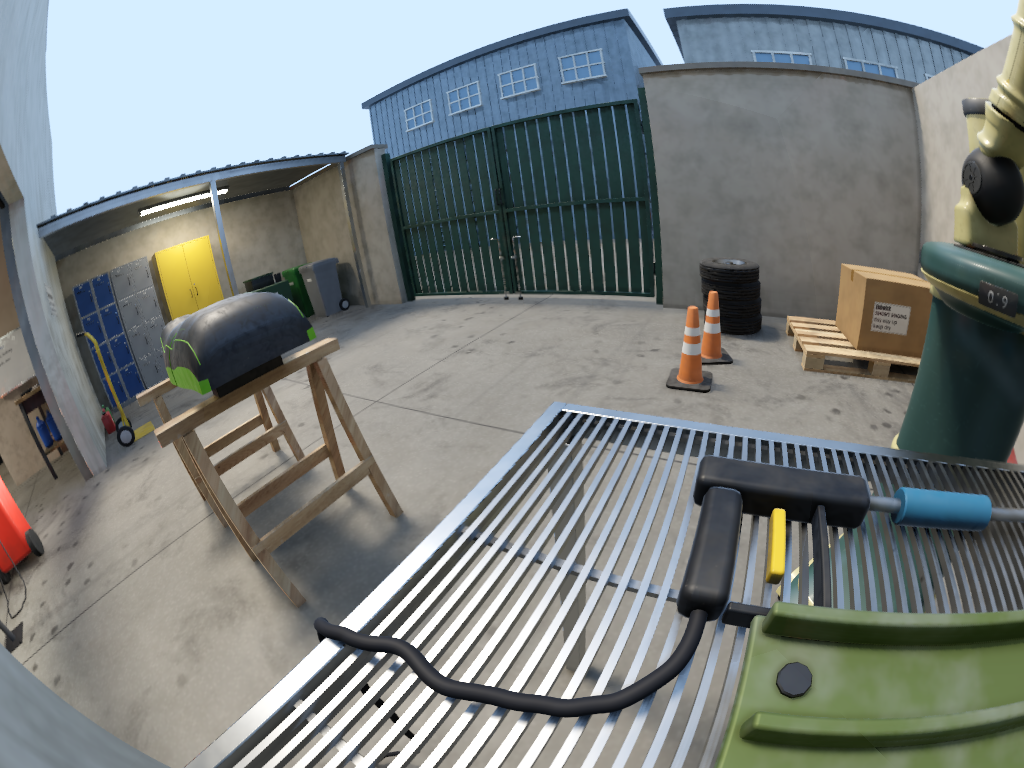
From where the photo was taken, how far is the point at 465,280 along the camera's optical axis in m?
4.947

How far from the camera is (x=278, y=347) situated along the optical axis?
1005 mm

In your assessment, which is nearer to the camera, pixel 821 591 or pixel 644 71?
pixel 821 591

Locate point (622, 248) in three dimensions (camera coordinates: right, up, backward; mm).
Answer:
(1134, 1391, -3757)

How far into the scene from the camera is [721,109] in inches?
97.48

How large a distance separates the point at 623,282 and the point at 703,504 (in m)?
3.951

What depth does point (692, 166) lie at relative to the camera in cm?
286.9

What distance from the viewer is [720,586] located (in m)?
0.203

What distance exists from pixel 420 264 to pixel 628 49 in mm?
8542

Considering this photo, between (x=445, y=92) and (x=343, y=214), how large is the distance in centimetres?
864.8

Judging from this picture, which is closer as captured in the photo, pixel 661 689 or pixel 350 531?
pixel 661 689

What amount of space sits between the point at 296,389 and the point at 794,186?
181.62 inches

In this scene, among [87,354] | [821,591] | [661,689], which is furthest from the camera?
[87,354]

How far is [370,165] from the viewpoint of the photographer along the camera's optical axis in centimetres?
463.4

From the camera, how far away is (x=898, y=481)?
26.0 cm

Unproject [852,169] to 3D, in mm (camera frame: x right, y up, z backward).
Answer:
(2894, 1823, -2074)

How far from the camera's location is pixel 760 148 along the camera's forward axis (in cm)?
246.8

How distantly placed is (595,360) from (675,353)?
58.1 centimetres

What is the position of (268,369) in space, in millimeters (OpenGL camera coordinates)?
(-803, 48, -1123)

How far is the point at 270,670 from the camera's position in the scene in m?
0.830

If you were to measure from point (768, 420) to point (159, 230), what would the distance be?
728.4 cm

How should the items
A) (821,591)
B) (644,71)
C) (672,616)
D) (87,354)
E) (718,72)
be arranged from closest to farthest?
(821,591)
(672,616)
(718,72)
(644,71)
(87,354)
